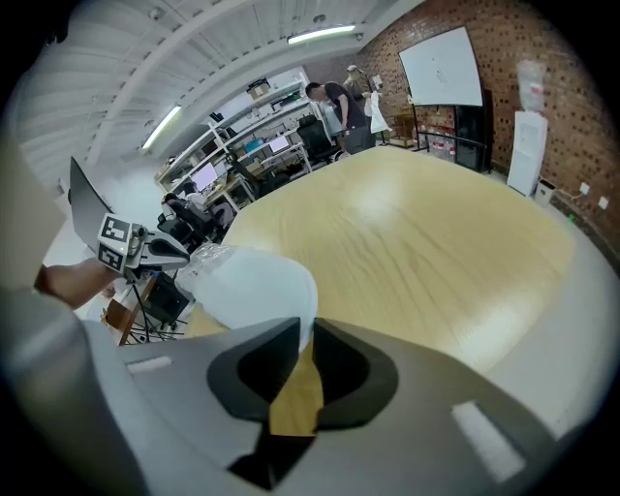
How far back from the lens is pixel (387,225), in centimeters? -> ~19 centimeters
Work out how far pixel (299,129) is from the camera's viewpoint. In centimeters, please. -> ~226 centimeters
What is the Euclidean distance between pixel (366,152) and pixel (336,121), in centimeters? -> ~279 centimeters
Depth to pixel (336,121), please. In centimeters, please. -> ~231 centimeters
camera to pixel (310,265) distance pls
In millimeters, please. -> ~192 millimeters
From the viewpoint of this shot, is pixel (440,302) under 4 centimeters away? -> No
